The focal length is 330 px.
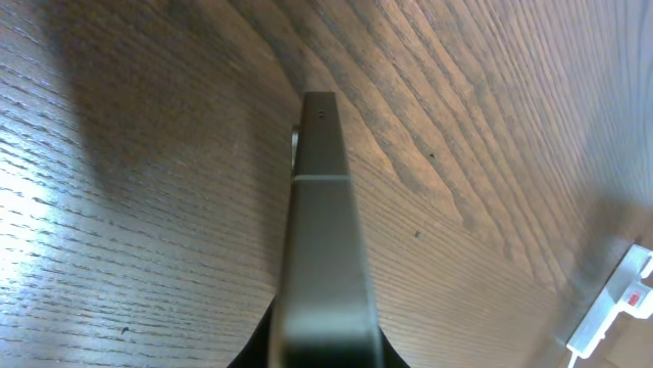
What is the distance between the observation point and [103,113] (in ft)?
0.345

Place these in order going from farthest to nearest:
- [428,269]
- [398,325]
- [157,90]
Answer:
1. [428,269]
2. [157,90]
3. [398,325]

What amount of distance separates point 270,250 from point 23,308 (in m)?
0.090

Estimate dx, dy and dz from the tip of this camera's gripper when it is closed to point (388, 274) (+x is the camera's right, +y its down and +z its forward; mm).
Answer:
(39, 25, 121)

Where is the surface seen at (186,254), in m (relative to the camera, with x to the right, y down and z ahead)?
(-0.059, 0.029, 0.137)

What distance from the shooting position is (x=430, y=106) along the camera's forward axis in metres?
0.182

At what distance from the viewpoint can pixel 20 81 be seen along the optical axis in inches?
3.64

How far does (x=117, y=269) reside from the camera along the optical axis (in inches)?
4.91

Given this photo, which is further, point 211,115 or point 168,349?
point 168,349

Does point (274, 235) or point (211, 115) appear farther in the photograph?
point (274, 235)

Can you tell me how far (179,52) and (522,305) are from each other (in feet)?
1.376

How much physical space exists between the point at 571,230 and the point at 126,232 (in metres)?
0.434

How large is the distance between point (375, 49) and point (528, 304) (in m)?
0.370

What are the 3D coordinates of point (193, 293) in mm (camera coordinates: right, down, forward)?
(-60, 48, 145)

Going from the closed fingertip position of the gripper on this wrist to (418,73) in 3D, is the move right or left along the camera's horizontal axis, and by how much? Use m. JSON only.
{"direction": "right", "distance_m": 0.047}

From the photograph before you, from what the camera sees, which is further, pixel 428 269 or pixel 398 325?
pixel 428 269

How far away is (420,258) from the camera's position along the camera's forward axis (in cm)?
23.0

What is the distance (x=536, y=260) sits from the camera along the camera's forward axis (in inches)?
13.66

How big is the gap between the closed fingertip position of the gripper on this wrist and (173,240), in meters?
0.073

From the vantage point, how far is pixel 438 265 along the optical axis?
246mm

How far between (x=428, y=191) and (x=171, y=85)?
15.4 cm

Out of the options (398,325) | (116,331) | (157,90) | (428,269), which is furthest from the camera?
(428,269)

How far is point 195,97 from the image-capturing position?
118 millimetres

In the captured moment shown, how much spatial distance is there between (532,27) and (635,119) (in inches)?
10.00

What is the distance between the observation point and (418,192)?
203mm

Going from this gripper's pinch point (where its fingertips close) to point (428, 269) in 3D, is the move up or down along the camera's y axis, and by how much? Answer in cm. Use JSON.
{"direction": "down", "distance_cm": 2.8}

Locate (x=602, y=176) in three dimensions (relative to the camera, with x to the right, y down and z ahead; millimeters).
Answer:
(302, -9, 363)
